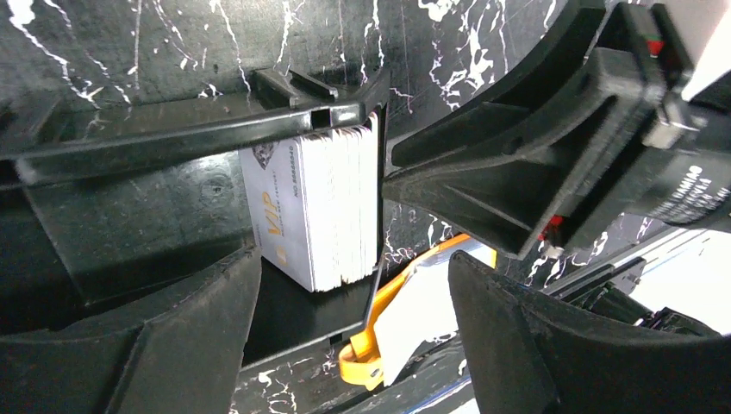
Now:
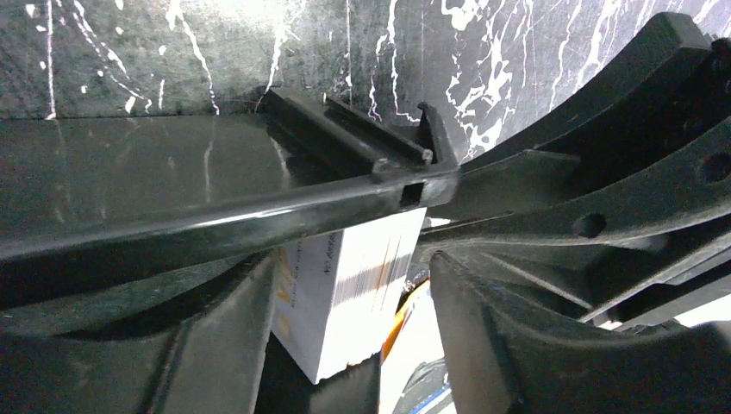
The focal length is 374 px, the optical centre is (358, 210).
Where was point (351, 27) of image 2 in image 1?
[342, 15]
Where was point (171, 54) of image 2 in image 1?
[212, 30]
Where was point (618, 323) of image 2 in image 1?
[560, 249]
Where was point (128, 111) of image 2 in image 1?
[182, 68]
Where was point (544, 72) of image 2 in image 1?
hidden
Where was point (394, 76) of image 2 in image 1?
[381, 56]
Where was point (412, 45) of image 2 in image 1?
[395, 31]
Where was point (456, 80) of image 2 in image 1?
[438, 63]
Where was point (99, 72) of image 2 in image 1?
[166, 40]
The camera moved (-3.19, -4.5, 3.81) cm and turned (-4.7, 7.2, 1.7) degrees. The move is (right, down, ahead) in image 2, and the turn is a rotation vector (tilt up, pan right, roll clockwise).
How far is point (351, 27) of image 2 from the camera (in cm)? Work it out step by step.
Match in image 1: (342, 15)
Lens distortion: small
With the camera's turn undone = (342, 15) rotated by (4.7, -7.2, -1.7) degrees = (286, -28)
Shift in x = 286 - 351 = -65 px
Pixels from centre = 286 - 358 = -72 px
Depth = (focal length · move right - pixels from centre · move ahead) / shift = (374 · (-3.19) - (-72) · 3.81) / (-65) = (-1193.06 - (-274.32)) / (-65) = -918.74 / (-65) = 14.1 cm
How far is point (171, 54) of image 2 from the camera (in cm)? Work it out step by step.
Match in image 1: (212, 30)
Lens distortion: small
With the camera's turn undone = (212, 30) rotated by (4.7, -7.2, -1.7) degrees = (140, -17)
Shift in y = -17 - 54 = -71 px
Pixels from centre = -17 - 210 = -227 px
Depth = (focal length · move down - pixels from centre · move ahead) / shift = (374 · (-4.5) - (-227) · 3.81) / (-71) = (-1683 - (-864.87)) / (-71) = -818.13 / (-71) = 11.5 cm
